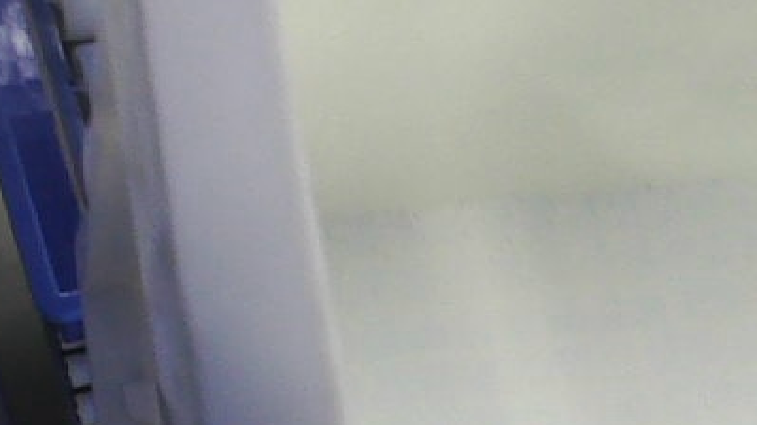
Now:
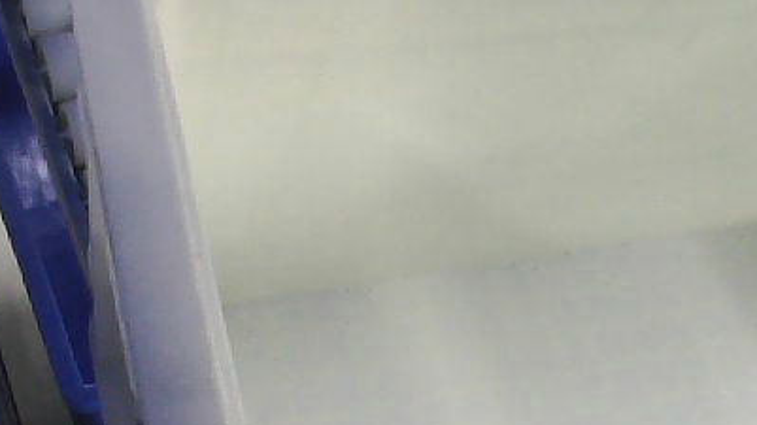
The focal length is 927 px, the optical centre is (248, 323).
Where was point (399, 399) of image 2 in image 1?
[441, 349]
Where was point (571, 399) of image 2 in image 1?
[639, 361]
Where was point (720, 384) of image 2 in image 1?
out of view
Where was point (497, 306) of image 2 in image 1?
[562, 245]
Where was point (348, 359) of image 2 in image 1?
[384, 297]
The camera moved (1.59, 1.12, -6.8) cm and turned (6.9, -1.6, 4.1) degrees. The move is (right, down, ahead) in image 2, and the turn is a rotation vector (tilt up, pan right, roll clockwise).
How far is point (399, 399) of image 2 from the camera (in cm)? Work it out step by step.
Same point in image 1: (441, 349)
Lens distortion: small
Without the rotation = (441, 349) rotated by (-6.9, 1.6, -4.1) degrees = (476, 447)
Shift in x = 476 - 399 = 77 px
Pixels from centre = 476 - 248 = 228 px
Depth = (focal length * move right - pixels from centre * move ahead) / shift = (927 * 1.59 - 228 * (-6.8)) / 77 = (1473.93 - (-1550.4)) / 77 = 3024.33 / 77 = 39.3 cm
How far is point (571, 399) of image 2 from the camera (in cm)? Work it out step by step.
Same point in image 1: (639, 361)
Lens distortion: small
Without the rotation = (639, 361) rotated by (-6.9, 1.6, -4.1) degrees = (680, 445)
Shift in x = 680 - 571 = 109 px
Pixels from centre = 680 - 248 = 432 px
Depth = (focal length * move right - pixels from centre * move ahead) / shift = (927 * 1.59 - 432 * (-6.8)) / 109 = (1473.93 - (-2937.6)) / 109 = 4411.53 / 109 = 40.5 cm
